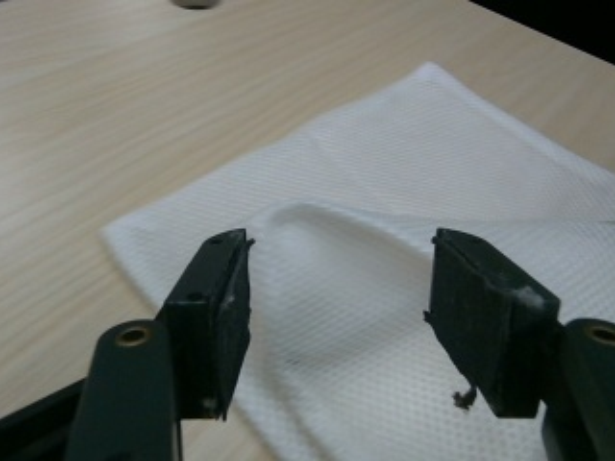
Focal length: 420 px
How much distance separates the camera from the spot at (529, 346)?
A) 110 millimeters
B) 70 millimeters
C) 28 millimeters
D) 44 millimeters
B)
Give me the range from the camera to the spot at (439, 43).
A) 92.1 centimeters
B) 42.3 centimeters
B)
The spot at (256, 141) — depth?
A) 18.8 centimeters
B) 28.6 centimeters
B)
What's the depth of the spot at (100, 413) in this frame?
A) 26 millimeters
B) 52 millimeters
B)
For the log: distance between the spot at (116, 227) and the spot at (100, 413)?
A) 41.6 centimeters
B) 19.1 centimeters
B)
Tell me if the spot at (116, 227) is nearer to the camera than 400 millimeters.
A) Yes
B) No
A)
